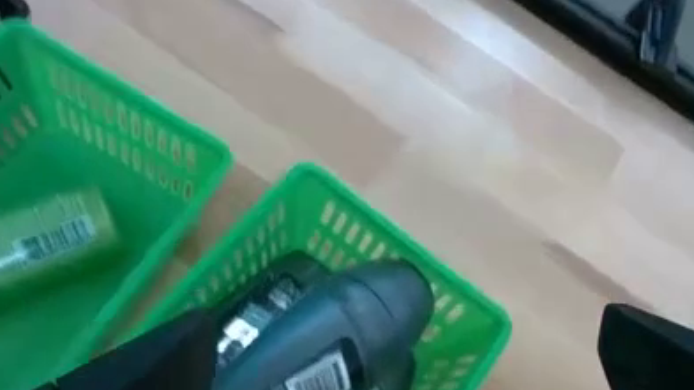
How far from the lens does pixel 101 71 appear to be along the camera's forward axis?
24.5 centimetres

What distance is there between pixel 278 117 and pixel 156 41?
0.08 m

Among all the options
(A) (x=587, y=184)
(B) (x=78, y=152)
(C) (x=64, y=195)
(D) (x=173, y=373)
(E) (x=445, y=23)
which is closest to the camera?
(D) (x=173, y=373)

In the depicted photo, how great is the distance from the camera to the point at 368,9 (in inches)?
14.42

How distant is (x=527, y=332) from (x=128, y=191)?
211 mm

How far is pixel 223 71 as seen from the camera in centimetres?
32.6

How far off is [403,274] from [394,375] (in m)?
0.05

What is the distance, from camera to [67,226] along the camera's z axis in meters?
0.24

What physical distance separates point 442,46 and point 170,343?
1.023ft

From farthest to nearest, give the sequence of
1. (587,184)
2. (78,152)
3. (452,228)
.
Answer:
(587,184) → (452,228) → (78,152)

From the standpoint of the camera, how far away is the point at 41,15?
321mm

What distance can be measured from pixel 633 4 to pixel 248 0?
279 millimetres

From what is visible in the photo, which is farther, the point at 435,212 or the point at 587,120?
the point at 587,120

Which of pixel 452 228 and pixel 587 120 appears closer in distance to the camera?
pixel 452 228

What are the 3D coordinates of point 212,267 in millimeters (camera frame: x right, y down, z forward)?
(-52, 28, 223)

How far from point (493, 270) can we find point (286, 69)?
0.16 m

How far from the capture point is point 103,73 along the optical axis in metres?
0.24

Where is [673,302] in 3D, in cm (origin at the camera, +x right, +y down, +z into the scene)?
(18.5, 6.1, 31.3)

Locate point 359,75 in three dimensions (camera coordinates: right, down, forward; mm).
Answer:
(8, -69, 343)

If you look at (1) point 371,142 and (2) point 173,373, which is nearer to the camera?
(2) point 173,373

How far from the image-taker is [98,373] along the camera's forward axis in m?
0.08

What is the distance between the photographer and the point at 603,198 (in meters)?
0.34

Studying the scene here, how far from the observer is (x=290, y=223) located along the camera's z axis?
0.856 ft
